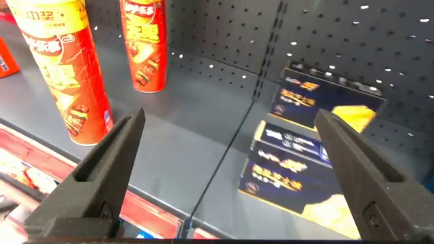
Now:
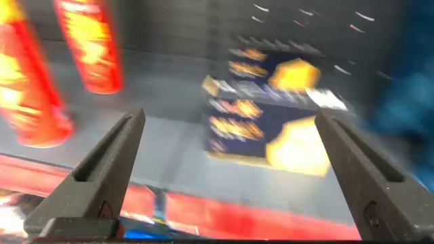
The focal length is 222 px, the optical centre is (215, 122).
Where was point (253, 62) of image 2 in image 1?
[306, 92]
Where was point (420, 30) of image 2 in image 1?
out of view
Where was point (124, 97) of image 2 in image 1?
[164, 101]
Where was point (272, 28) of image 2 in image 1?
[336, 59]
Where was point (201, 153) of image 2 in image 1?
[231, 186]
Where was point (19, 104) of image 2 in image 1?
[68, 105]
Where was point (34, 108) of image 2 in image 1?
[80, 110]
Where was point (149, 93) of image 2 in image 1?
[189, 101]
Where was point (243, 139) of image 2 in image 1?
[279, 187]
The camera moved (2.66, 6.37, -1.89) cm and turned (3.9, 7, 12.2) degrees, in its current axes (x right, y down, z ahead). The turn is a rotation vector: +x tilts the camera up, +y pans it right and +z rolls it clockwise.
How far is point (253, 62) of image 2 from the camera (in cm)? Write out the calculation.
In image 1: (306, 92)
Lens distortion: small
With the camera's turn undone = (306, 92) rotated by (-3.9, -7, -12.2) degrees = (269, 93)
Shift in y = 93 - 62 = 31 px
Pixels from centre = 93 - 122 = -29 px
Depth = (focal length * move down - pixels from centre * move ahead) / shift = (222 * 6.37 - (-29) * (-1.89)) / 31 = (1414.14 - 54.81) / 31 = 1359.33 / 31 = 43.8 cm
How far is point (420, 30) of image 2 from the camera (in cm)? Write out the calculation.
In image 1: out of view, so can't triangulate
Depth: about 33.6 cm
